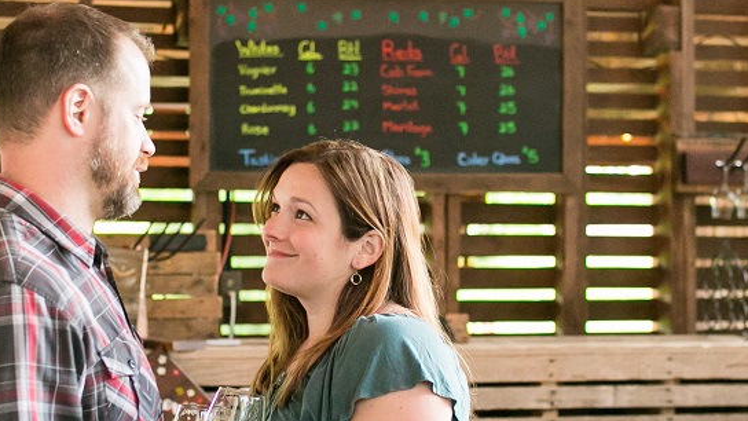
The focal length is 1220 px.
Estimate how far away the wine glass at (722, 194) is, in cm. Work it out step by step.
Edges: (723, 160), (720, 218)
Actual span ≈ 25.8 cm
Span in pixels = √((723 − 720)² + (218 − 160)²) = 58 px
Distance from the camera = focal length × actual span / span in pixels = 1220 × 25.8 / 58 = 542.7 cm
